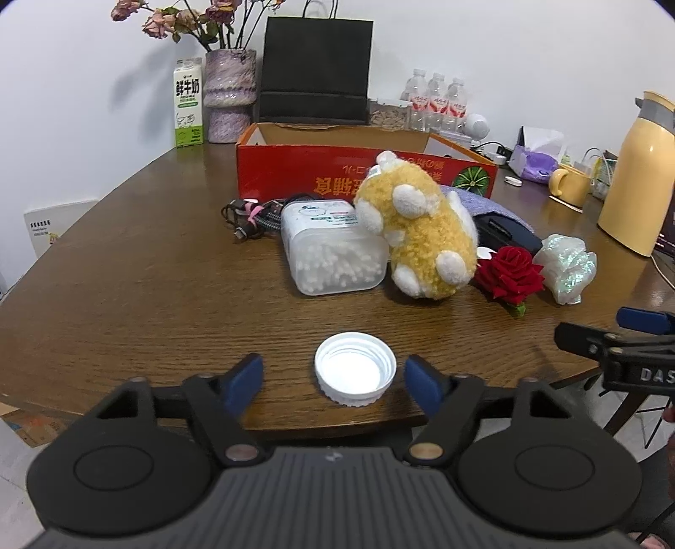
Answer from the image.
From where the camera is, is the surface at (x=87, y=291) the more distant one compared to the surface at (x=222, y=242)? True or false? false
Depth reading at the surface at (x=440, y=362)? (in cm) 18.0
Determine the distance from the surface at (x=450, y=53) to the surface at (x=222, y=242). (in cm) 85.9
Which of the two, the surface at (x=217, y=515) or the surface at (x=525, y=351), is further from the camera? surface at (x=525, y=351)
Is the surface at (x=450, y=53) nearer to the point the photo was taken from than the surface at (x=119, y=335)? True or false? false
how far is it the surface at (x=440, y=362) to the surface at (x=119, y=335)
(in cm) 20.9
